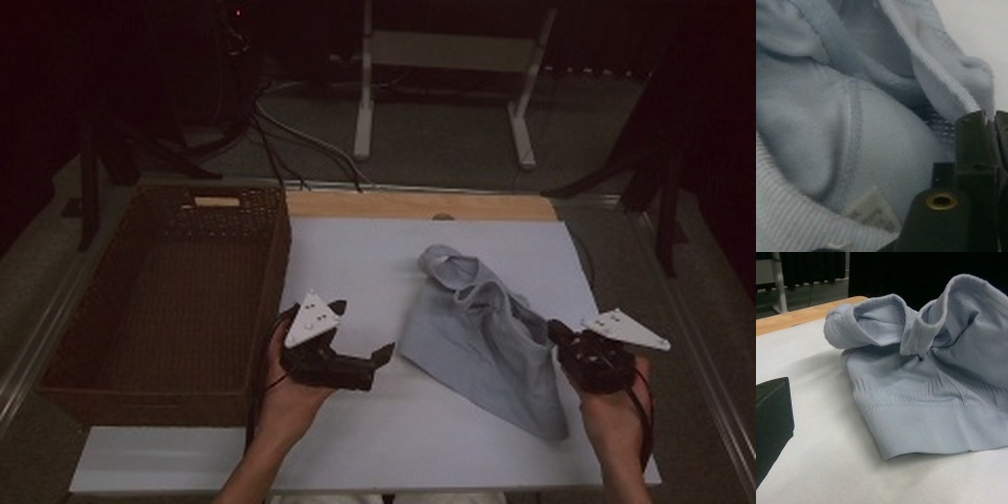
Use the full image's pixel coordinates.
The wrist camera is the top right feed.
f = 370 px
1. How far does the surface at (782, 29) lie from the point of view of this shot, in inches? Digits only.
6.7
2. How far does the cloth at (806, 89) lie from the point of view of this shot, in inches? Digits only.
6.4
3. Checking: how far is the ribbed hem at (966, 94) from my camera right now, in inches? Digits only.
5.8
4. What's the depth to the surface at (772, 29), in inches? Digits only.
6.6
